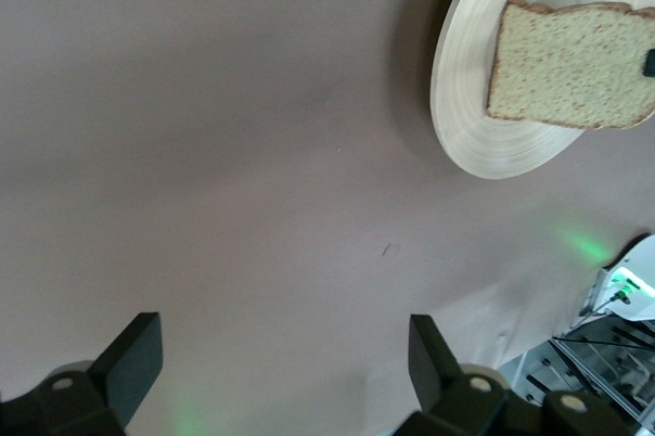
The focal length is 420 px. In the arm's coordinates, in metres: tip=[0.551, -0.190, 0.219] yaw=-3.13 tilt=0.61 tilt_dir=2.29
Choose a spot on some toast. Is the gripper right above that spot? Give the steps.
Toast: pixel (568, 63)
Spot straight below the gripper: (183, 129)
Offset right in the picture ≈ 0.371 m
Offset up in the picture ≈ 0.022 m
Picture right, in the arm's axes = (cos(yaw), sin(yaw)) = (cos(-3.13), sin(-3.13)) = (-1.000, -0.012)
Picture up, in the arm's axes = (-sin(yaw), cos(yaw)) = (0.012, -1.000)
Move = offset right × picture right + offset up × picture up = 0.371 × (-1.000, -0.012) + 0.022 × (0.012, -1.000) = (-0.371, -0.026) m
Target = tip + move = (0.551, -0.190) + (-0.371, -0.026) = (0.180, -0.216) m
Distance to move = √((-0.371)² + (-0.026)²) = 0.372 m
Lined up (within 0.02 m)? 0.372 ≥ 0.02, so no
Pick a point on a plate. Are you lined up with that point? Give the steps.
Plate: pixel (482, 122)
Spot straight below the gripper: (183, 129)
Offset right in the picture ≈ 0.306 m
Offset up in the picture ≈ -0.043 m
Picture right, in the arm's axes = (cos(yaw), sin(yaw)) = (cos(-3.13), sin(-3.13)) = (-1.000, -0.012)
Picture up, in the arm's axes = (-sin(yaw), cos(yaw)) = (0.012, -1.000)
Move = offset right × picture right + offset up × picture up = 0.306 × (-1.000, -0.012) + (-0.043) × (0.012, -1.000) = (-0.307, 0.039) m
Target = tip + move = (0.551, -0.190) + (-0.307, 0.039) = (0.244, -0.151) m
Distance to move = √((-0.307)² + 0.039²) = 0.309 m
Lined up (within 0.02 m)? 0.309 ≥ 0.02, so no
